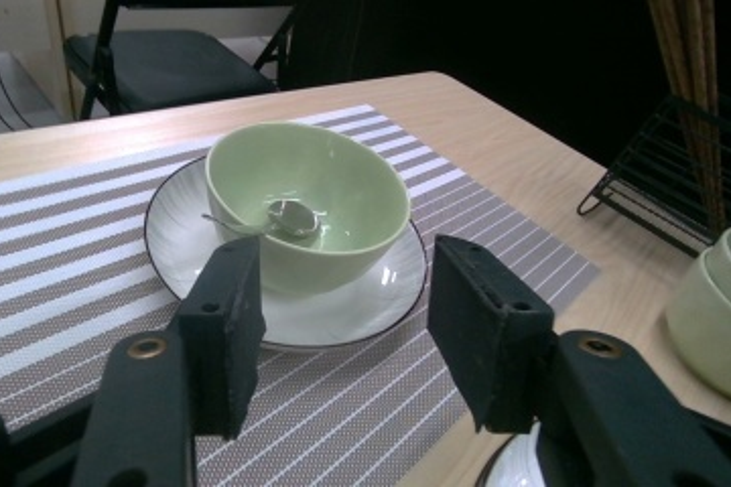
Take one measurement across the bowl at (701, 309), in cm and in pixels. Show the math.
Actual size ≈ 8.4 cm
Opposite edges: (700, 256), (700, 376)
Apparent size = 376 - 256 = 120 px
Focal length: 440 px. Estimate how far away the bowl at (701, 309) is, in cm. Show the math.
Depth = focal length × actual size / apparent size = 440 × 8.4 / 120 = 30.8 cm
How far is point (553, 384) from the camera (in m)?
0.066
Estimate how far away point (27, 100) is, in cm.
148.5
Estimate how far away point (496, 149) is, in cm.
51.6
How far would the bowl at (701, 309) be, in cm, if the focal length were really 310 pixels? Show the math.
Depth = focal length × actual size / apparent size = 310 × 8.4 / 120 = 21.7 cm
